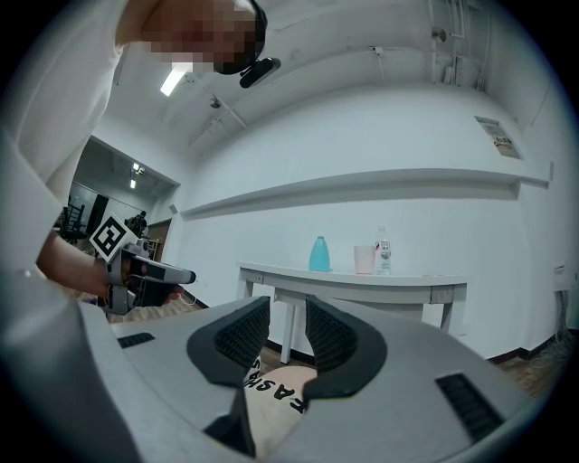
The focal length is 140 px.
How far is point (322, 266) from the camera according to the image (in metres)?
0.495

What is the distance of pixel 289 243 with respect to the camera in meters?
1.204

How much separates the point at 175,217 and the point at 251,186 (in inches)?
92.22

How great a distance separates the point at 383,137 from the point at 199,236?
2.695m

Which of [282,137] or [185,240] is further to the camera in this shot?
[185,240]

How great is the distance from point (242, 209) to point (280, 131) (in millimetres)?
1154

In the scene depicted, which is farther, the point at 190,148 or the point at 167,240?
the point at 190,148

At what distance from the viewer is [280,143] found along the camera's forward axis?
1.487m

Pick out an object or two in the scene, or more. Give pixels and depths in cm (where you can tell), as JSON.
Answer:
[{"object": "white table", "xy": [362, 279], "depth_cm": 33.0}, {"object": "teal bottle", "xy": [318, 254], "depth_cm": 51.3}, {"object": "pink cup", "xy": [364, 259], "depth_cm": 43.1}, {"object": "clear bottle", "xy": [384, 250]}]

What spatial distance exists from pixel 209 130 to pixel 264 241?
295.7 cm

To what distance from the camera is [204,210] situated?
216.0 centimetres

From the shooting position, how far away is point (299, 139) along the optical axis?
53.07 inches

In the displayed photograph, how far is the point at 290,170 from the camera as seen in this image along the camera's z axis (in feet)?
4.126

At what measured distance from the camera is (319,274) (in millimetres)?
391

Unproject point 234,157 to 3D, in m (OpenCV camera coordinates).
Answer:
(-0.860, -1.166, 1.958)

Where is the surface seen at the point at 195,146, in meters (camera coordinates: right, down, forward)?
(-2.395, -2.165, 2.816)

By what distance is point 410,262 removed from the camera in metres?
0.717

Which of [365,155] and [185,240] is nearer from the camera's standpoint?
[365,155]
